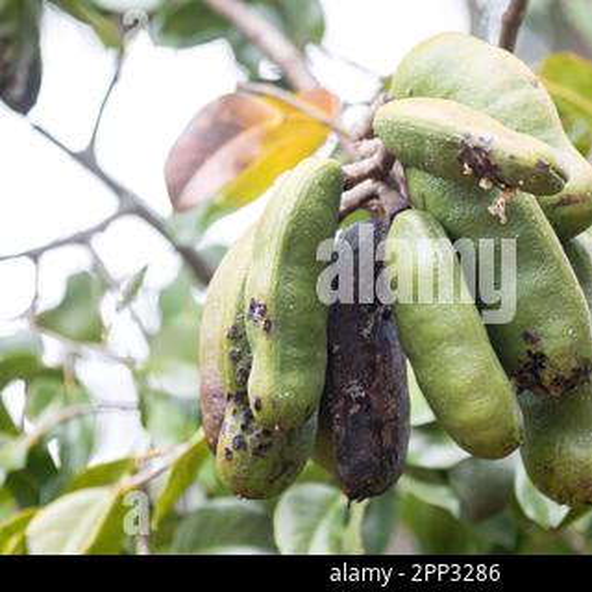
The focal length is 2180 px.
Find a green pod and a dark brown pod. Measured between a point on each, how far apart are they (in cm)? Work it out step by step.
Green pod: at (589, 413), depth ≈ 88.0 cm
Dark brown pod: at (363, 376), depth ≈ 88.6 cm
Difference in the image plane ≈ 9.2 cm
Depth difference = 88.6 - 88.0 = 0.6 cm
Distance = sqrt(difference in the image plane^2 + depth difference^2) = sqrt(9.2^2 + 0.6^2) = 9.2 cm
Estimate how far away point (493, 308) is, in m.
0.865
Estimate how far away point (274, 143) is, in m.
1.182
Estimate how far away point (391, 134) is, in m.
0.871
